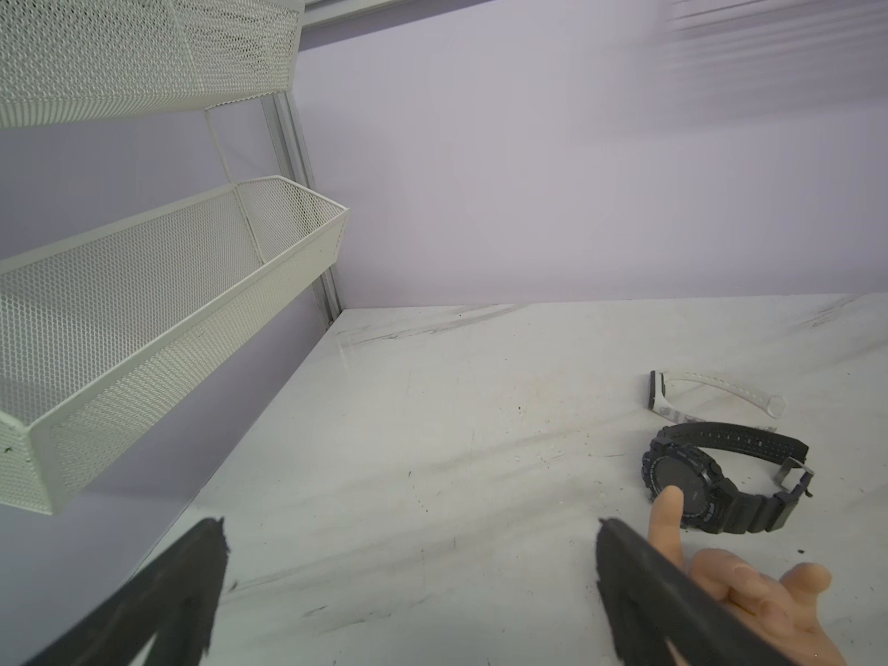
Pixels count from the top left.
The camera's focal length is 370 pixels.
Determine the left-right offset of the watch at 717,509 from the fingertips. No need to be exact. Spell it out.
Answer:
Twenty centimetres right.
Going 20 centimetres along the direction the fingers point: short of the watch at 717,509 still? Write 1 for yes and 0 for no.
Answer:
0
